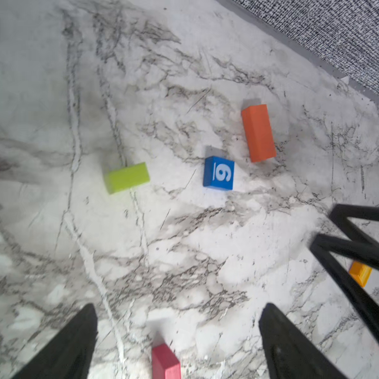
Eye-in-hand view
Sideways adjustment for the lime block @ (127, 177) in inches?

left: 1.5 in

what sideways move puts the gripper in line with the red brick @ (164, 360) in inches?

left: 0.4 in

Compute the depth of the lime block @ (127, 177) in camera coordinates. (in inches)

6.3 in

